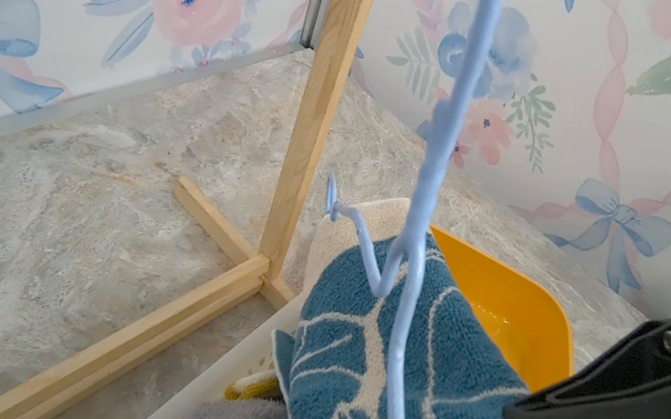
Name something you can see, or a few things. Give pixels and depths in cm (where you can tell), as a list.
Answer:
- yellow towel (251,383): 30.3 cm
- light blue hanger (465,74)

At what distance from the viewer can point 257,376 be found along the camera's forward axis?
1.006ft

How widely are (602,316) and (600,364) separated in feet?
1.876

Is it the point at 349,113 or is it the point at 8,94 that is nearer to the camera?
the point at 8,94

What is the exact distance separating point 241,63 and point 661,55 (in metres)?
0.576

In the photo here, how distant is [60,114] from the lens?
1.894 feet

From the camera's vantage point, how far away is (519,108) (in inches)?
28.62

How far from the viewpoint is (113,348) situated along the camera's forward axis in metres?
0.372

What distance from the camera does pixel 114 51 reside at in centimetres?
63.1

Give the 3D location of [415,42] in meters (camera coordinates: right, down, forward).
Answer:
(0.135, -0.253, 0.798)

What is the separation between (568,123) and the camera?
2.255ft

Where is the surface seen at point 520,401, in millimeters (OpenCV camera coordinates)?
(52, 50, 132)

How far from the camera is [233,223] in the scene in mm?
545

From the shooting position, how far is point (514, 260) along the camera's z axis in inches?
26.05

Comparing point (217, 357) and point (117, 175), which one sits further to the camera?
point (117, 175)

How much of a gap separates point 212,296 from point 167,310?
0.136ft

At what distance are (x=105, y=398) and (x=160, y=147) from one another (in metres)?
0.280

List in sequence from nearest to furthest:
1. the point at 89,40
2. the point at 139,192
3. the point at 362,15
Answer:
the point at 362,15 → the point at 139,192 → the point at 89,40
